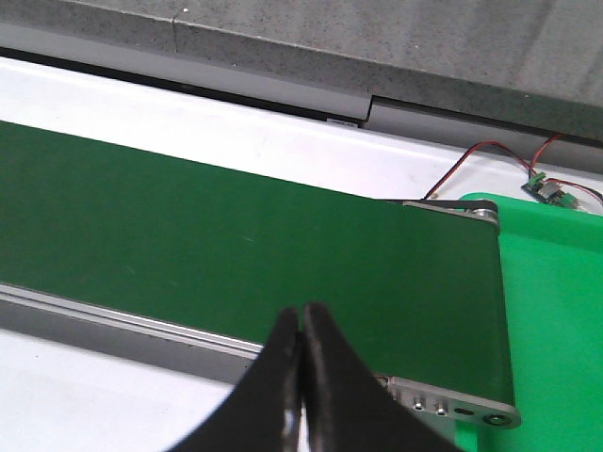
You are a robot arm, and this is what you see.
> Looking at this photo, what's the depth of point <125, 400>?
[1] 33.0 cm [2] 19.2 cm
1
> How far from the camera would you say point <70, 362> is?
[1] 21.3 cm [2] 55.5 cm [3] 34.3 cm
3
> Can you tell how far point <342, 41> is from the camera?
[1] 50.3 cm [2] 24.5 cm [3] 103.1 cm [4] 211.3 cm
1
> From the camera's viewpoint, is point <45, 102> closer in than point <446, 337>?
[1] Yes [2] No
2
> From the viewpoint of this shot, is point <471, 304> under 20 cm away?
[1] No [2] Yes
1
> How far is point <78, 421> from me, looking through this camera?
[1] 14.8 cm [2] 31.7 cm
2
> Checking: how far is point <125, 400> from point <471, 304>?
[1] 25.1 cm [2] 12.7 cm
1
